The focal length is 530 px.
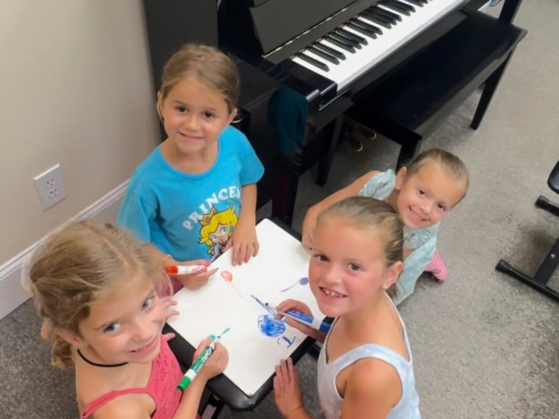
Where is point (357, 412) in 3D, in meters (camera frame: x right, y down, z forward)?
(0.14, 0.36, 0.94)

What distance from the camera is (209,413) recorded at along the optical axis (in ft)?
4.14

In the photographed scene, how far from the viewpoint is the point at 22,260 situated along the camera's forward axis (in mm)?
1624

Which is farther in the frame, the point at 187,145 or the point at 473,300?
the point at 473,300

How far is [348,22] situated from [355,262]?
3.18ft

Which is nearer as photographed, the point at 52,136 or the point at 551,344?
the point at 52,136

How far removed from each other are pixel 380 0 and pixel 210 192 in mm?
910

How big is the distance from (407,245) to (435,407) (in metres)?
0.51

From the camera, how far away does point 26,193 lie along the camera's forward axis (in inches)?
60.0

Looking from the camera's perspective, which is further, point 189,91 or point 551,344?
point 551,344

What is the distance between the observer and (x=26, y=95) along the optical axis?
1366 mm

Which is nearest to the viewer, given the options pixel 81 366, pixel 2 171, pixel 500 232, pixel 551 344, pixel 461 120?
pixel 81 366

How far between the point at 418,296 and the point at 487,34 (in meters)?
1.06

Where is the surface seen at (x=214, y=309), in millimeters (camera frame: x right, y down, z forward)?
(-140, 214, 1139)

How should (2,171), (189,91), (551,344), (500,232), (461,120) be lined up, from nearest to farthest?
(189,91), (2,171), (551,344), (500,232), (461,120)

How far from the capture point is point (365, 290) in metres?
0.92

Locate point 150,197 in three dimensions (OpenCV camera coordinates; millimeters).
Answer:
(-290, -26, 1191)

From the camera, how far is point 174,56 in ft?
3.82

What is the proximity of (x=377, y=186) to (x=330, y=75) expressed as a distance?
0.33 meters

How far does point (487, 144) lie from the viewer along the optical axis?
245cm

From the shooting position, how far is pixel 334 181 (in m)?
2.21

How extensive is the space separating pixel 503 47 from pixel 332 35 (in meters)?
0.85

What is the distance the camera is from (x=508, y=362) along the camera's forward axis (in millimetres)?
1714
